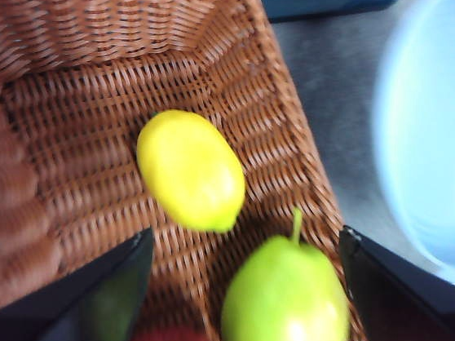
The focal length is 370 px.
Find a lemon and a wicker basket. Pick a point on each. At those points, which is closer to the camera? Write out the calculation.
Lemon: pixel (190, 171), depth ≈ 20.5 cm
Wicker basket: pixel (77, 74), depth ≈ 23.7 cm
Compare the depths: 20.5 < 23.7
Answer: lemon
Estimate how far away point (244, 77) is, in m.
0.258
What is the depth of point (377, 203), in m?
0.339
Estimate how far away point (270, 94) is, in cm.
24.9
